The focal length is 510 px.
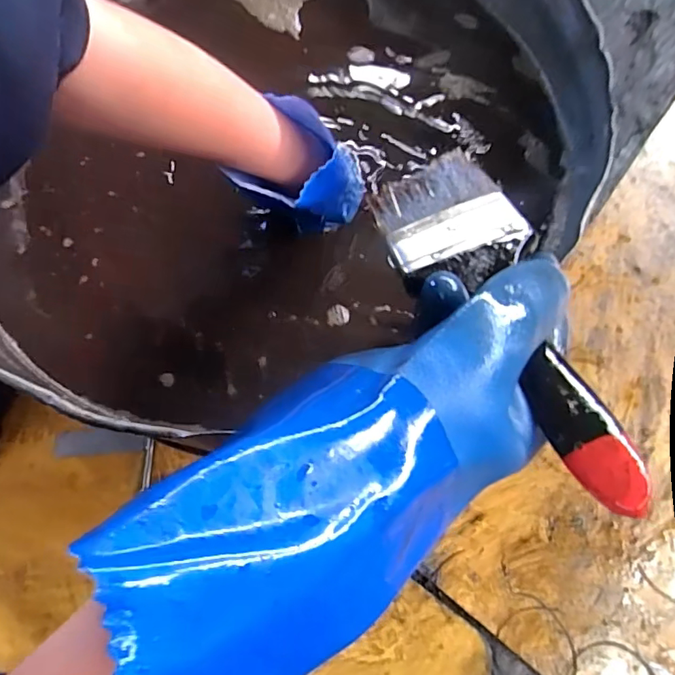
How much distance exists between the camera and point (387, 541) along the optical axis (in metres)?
0.16

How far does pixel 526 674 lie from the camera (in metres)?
0.64

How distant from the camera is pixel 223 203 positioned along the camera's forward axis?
1.543 ft

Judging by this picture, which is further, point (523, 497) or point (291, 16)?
point (523, 497)

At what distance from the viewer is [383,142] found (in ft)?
1.58

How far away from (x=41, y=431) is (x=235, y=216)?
1.474 feet

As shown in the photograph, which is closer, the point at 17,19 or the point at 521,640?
the point at 17,19

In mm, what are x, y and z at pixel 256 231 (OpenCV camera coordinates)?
(-74, -97, 472)

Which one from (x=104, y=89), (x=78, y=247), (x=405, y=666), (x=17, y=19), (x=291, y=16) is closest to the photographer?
(x=17, y=19)

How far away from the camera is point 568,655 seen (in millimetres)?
645

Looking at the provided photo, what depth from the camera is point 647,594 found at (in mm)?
670

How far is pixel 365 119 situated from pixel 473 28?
0.16 metres

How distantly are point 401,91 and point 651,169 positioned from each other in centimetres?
58.9

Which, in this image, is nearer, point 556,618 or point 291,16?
point 291,16

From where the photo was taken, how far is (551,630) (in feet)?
2.13

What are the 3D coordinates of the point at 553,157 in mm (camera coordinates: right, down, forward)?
(198, -164, 470)

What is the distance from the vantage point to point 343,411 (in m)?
0.17

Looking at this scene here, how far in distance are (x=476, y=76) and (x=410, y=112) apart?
0.252 feet

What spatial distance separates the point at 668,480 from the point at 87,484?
0.80 metres

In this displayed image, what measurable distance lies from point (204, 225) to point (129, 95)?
199mm

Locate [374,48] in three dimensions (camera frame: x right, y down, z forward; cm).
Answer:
(3.7, -29.1, 51.7)

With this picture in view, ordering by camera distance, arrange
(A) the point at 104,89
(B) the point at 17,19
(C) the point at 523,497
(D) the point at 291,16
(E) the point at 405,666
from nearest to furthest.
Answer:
(B) the point at 17,19
(A) the point at 104,89
(D) the point at 291,16
(E) the point at 405,666
(C) the point at 523,497

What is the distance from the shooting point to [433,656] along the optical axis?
2.066 feet
